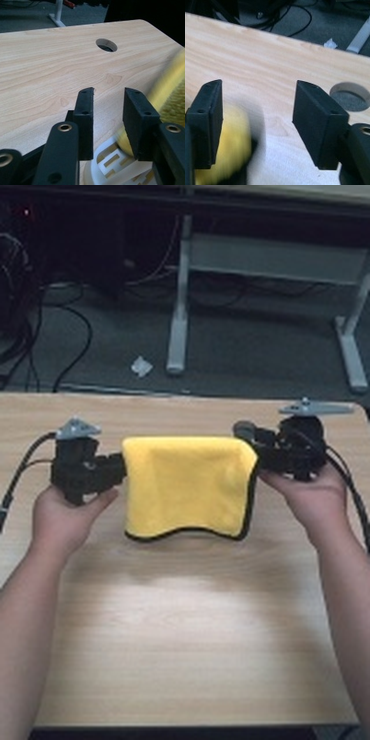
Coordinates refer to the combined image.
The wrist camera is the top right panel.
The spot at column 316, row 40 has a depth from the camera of 139.4 centimetres.
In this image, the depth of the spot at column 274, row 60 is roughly 32.8 centimetres.
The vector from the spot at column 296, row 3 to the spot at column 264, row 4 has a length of 42.1 centimetres.
